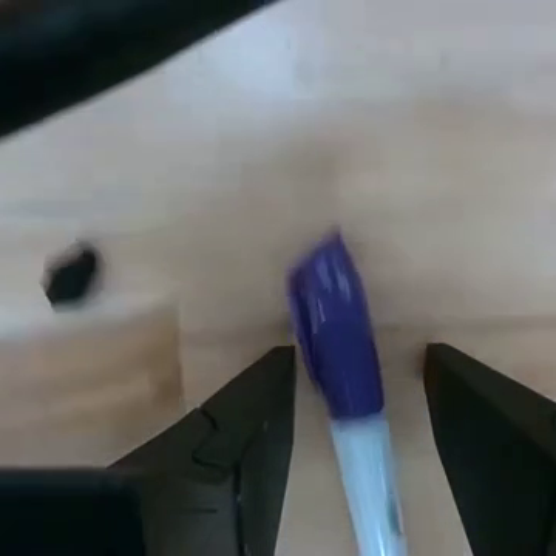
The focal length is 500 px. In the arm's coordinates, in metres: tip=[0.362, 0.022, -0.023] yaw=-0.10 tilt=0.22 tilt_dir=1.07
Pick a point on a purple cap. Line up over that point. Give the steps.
Purple cap: pixel (323, 311)
Going straight down, the gripper lands at: (364, 370)
Error right in the picture ≈ -0.011 m
Error up in the picture ≈ 0.017 m
Picture right, in the arm's axes = (cos(yaw), sin(yaw)) = (cos(-0.10), sin(-0.10)) = (0.995, -0.100)
Picture up, in the arm's axes = (-sin(yaw), cos(yaw)) = (0.100, 0.995)
Move = error right × picture right + error up × picture up = -0.011 × (0.995, -0.100) + 0.017 × (0.100, 0.995) = (-0.009, 0.018) m
New position = tip + move = (0.362, 0.022) + (-0.009, 0.018) = (0.353, 0.040) m
Length of the move = √((-0.009)² + 0.018²) = 0.02012 m
Lined up before the move (within 0.02 m)? 0.02012 ≥ 0.02, so no
